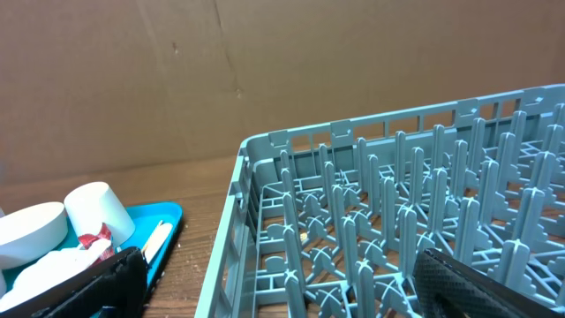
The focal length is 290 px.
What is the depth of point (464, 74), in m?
0.549
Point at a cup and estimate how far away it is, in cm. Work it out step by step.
Pixel: (97, 208)
Edges: (81, 185), (115, 247)
Apparent span = √((115 − 81)² + (247 − 185)²) = 71 px
Actual span ≈ 10.3 cm
Depth = focal length × actual span ÷ apparent span = 290 × 10.3 ÷ 71 = 42.1 cm
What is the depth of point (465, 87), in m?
0.559
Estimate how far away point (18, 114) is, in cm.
64.0
